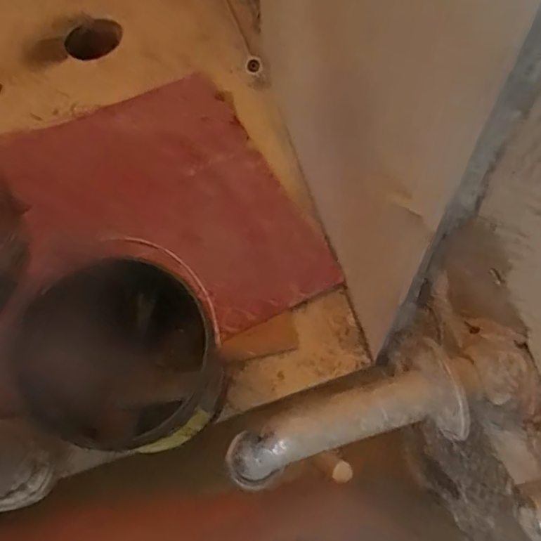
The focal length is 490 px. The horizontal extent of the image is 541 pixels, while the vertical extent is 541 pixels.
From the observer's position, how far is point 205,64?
95.2 centimetres

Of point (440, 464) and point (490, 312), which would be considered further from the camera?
point (440, 464)

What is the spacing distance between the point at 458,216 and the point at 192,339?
31.3 cm

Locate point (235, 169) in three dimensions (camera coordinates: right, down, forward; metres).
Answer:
(-0.058, -0.164, 0.800)

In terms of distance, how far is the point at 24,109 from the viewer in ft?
2.908

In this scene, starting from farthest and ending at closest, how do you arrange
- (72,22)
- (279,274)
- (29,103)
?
(72,22)
(29,103)
(279,274)

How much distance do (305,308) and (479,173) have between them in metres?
0.380

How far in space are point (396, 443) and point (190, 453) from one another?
26.3cm

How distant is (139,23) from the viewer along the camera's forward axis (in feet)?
3.361

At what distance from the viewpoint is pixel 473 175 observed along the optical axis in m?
0.325

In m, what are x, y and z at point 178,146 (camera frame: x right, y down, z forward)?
(-0.152, -0.204, 0.811)

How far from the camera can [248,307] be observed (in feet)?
2.208

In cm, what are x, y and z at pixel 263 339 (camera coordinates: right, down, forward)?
(-0.9, 9.1, 65.4)

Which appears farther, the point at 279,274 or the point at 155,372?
the point at 279,274

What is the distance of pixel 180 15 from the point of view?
3.352ft

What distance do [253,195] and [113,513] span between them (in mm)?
514

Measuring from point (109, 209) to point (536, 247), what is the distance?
2.006 ft

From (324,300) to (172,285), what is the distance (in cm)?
22.0

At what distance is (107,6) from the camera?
103.6 cm

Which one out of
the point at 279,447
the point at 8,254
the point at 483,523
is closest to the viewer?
the point at 279,447

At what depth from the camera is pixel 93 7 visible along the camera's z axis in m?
1.030

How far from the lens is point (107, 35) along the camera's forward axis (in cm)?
97.3

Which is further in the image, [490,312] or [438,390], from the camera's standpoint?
[490,312]
